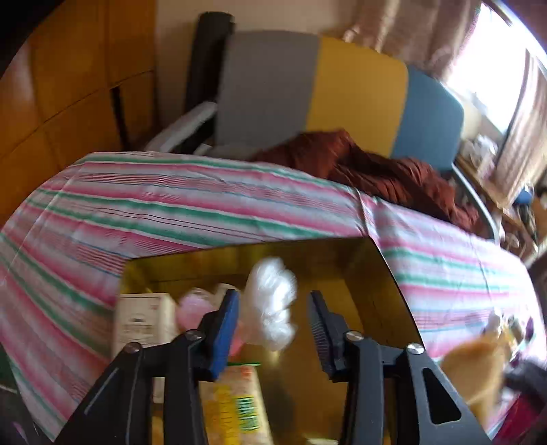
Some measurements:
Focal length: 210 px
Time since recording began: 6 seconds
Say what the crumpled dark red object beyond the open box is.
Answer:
It is a bunched-up piece of cloth.
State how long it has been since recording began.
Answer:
It has been 6 seconds since recording began.
Distance from camera to the point at (424, 184): does it exceed 0.9 m? True or false?
Answer:
false
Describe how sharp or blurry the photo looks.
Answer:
The photo is somewhat soft and blurry overall.
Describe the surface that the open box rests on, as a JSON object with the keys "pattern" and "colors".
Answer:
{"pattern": "striped", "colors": ["pink", "white", "green", "blue"]}
